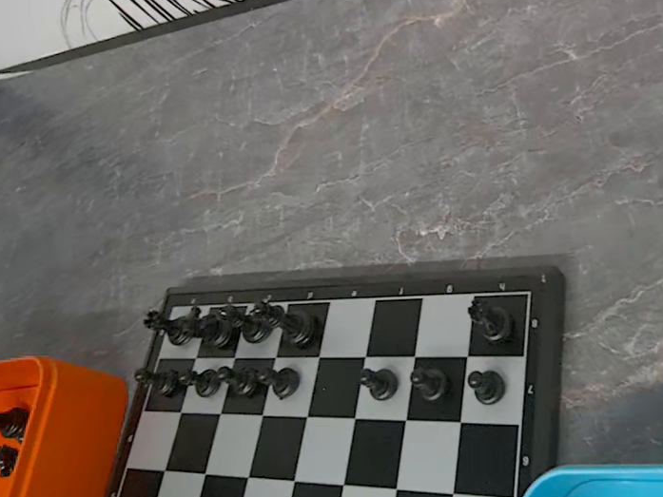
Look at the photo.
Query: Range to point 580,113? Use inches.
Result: approx. 14.3 inches
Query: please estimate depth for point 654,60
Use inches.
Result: approx. 13.7 inches
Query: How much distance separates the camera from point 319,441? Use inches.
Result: approx. 14.4 inches
